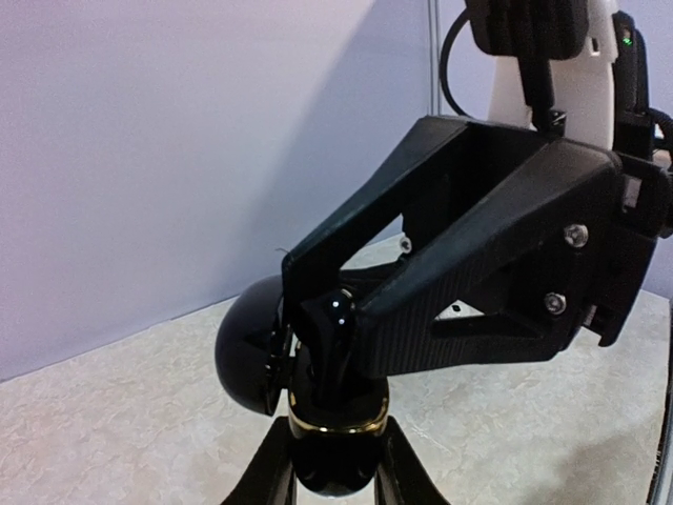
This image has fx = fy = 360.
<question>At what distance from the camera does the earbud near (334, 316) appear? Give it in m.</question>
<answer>0.072</answer>
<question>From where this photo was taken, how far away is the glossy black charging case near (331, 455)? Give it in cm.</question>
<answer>6.9</answer>
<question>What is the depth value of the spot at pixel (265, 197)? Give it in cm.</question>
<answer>67.6</answer>
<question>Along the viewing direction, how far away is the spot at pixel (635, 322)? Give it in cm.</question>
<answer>48.3</answer>
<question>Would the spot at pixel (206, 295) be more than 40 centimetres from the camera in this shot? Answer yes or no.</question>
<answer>Yes.</answer>
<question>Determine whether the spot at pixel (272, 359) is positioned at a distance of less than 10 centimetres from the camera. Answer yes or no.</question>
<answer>Yes.</answer>
